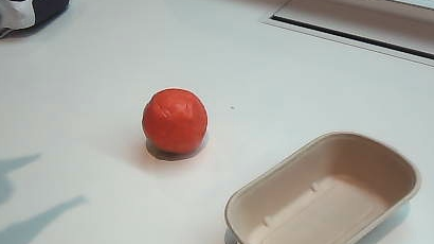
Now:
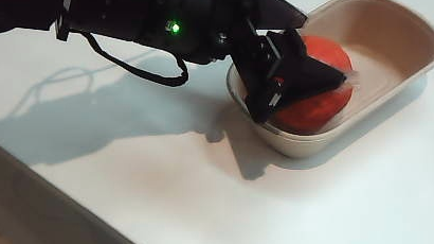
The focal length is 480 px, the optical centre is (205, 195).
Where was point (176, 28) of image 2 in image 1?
moved
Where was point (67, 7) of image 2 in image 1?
moved
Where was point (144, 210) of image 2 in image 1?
out of view
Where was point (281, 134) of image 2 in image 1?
out of view
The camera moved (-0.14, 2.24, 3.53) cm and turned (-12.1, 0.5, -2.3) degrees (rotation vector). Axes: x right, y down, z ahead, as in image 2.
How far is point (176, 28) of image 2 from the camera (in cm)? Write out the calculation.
In image 1: it moved, so can't triangulate
Estimated depth ≈ 31.6 cm
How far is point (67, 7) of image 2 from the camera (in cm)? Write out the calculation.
In image 1: it moved, so can't triangulate
Estimated depth ≈ 28.7 cm
